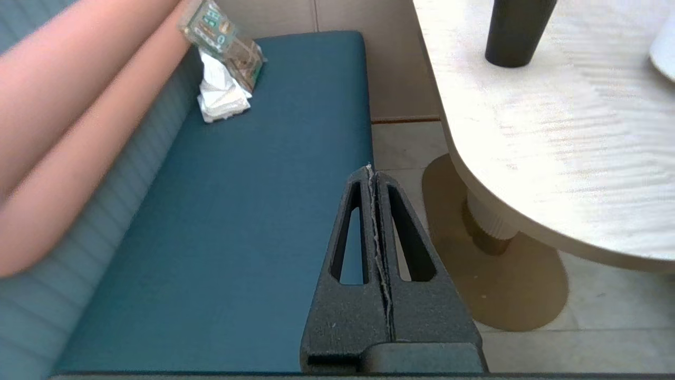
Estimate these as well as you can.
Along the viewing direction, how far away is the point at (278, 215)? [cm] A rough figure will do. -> 69 cm
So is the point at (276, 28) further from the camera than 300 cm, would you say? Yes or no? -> No
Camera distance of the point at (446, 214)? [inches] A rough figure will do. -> 44 in
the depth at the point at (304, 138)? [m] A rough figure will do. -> 0.85 m
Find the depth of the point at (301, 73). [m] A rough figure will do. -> 1.07 m
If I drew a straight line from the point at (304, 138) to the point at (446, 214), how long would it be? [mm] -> 550 mm
